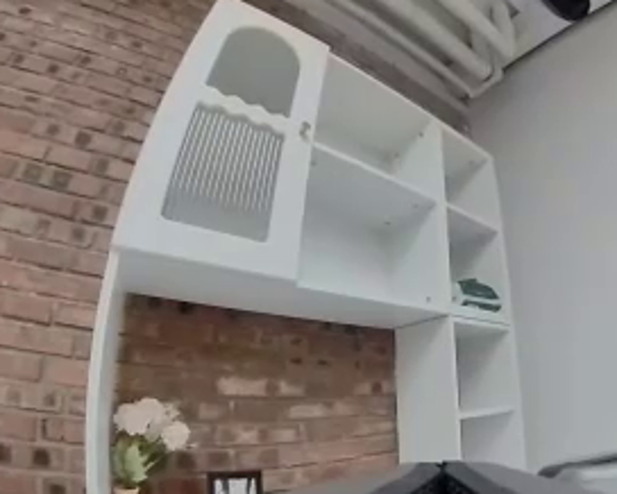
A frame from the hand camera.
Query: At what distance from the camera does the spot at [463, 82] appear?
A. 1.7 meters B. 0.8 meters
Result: A.
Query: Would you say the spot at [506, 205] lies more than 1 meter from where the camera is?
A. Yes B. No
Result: A.
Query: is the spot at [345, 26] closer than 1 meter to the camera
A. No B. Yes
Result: A.
